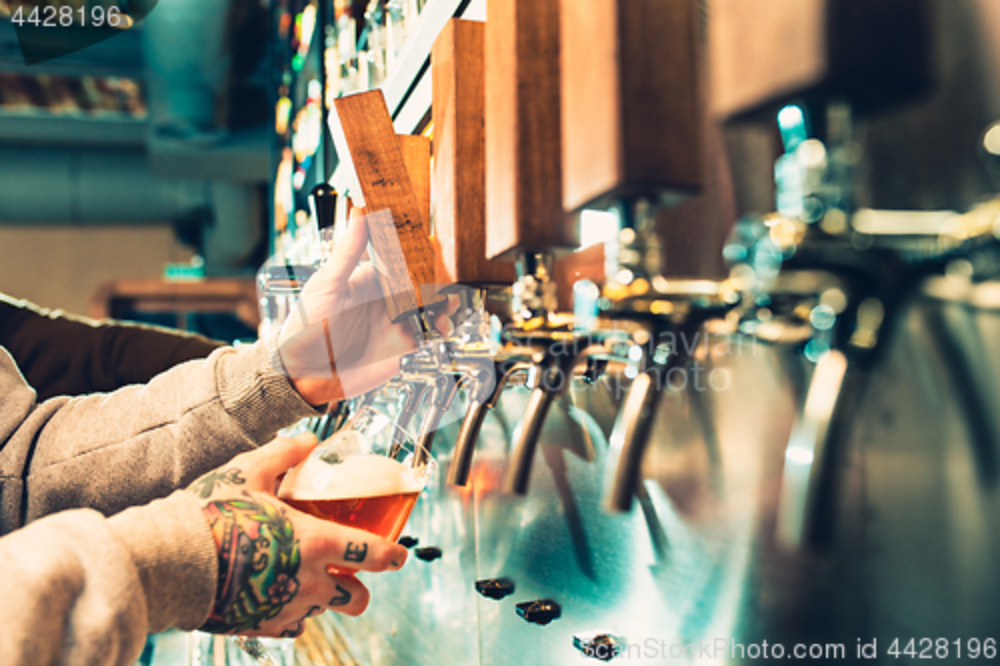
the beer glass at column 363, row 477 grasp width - 7.3 cm
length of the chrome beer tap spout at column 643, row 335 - 13.3 cm
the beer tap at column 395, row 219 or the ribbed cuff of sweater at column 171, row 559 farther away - the beer tap
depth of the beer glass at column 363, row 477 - 52.7 cm
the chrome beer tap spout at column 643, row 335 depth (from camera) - 37.8 cm
